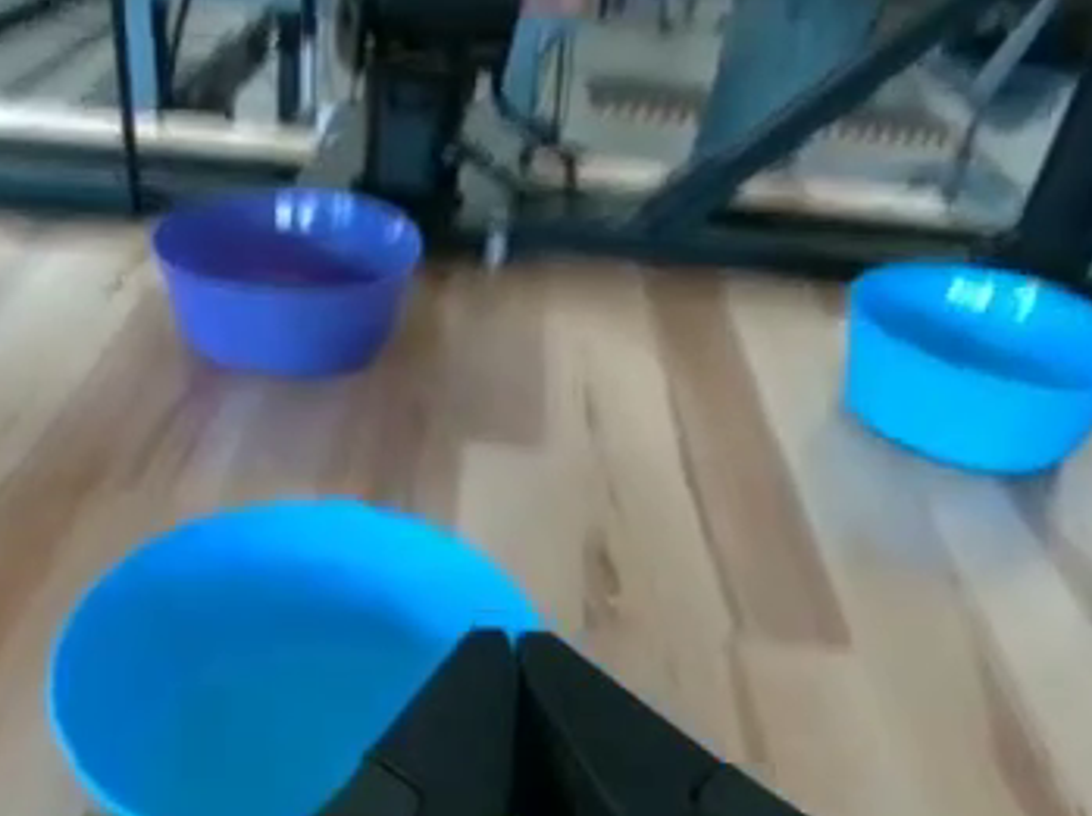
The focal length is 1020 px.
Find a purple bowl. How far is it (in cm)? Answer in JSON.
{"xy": [289, 261], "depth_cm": 50.0}
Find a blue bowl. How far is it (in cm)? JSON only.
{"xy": [993, 329], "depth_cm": 46.7}
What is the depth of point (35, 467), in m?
0.377
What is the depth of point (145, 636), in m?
0.266
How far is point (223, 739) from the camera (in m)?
0.264
